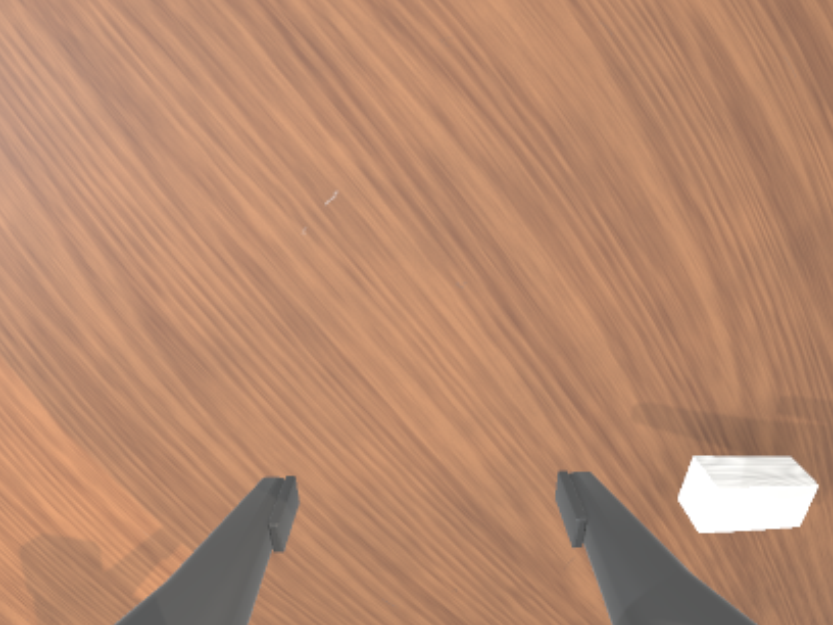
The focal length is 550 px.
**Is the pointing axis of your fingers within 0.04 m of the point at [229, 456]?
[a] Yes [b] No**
[b] No

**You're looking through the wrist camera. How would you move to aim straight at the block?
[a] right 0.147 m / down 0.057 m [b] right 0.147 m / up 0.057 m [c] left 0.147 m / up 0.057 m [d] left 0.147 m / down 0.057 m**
[a] right 0.147 m / down 0.057 m

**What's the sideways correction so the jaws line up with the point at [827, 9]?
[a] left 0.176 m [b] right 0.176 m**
[b] right 0.176 m

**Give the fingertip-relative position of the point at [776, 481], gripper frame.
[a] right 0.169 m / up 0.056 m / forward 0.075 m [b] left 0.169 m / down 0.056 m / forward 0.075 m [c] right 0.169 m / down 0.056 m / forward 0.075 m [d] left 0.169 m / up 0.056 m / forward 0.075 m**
[c] right 0.169 m / down 0.056 m / forward 0.075 m

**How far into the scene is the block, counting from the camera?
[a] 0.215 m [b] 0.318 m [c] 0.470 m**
[a] 0.215 m

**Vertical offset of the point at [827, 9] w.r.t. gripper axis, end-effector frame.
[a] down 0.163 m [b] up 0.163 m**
[b] up 0.163 m

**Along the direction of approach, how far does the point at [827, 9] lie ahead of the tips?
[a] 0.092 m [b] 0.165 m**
[a] 0.092 m

